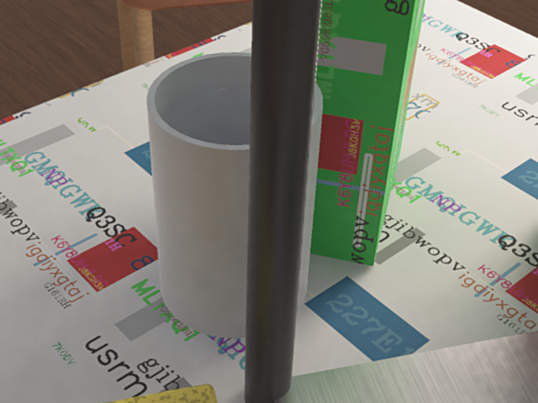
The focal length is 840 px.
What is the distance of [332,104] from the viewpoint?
369mm

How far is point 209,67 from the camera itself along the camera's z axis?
1.214ft

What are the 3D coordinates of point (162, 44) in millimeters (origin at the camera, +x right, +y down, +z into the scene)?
(-246, -363, 1948)

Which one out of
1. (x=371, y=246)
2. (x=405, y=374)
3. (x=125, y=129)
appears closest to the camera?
(x=405, y=374)

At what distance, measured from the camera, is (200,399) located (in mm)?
319

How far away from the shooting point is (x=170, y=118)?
370 millimetres

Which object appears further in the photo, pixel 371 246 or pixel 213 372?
pixel 371 246

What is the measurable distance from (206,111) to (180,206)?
59 millimetres

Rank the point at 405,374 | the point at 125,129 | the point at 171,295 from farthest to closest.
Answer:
1. the point at 125,129
2. the point at 171,295
3. the point at 405,374

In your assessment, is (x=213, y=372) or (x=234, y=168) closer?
(x=234, y=168)

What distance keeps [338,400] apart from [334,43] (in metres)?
0.149

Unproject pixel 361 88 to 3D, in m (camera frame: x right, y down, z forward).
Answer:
(0.039, -0.048, 0.361)

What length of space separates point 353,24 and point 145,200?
0.558 ft

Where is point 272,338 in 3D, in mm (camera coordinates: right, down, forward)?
(1, 53, 322)

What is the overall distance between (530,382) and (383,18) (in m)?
0.166

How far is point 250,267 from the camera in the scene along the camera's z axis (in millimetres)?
305

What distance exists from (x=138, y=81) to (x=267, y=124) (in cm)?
30.7

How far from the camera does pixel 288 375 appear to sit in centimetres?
34.4

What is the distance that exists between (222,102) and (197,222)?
0.221 feet

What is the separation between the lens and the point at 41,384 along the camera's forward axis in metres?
0.363

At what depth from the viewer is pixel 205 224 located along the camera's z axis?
13.51 inches

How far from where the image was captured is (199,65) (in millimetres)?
367
